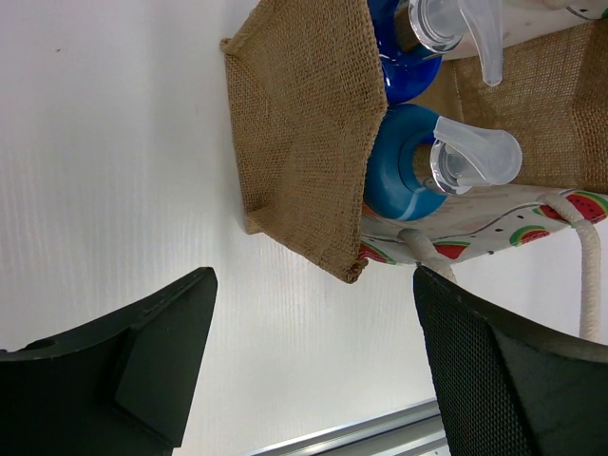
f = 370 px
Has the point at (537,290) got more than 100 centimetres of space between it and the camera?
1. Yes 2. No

2

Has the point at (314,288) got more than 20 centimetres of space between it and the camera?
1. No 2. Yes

2

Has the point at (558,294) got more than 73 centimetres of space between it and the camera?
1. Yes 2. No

2

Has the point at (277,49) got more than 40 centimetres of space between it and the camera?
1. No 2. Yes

1

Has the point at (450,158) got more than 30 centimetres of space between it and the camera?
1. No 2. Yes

1

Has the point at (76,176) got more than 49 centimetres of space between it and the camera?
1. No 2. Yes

1

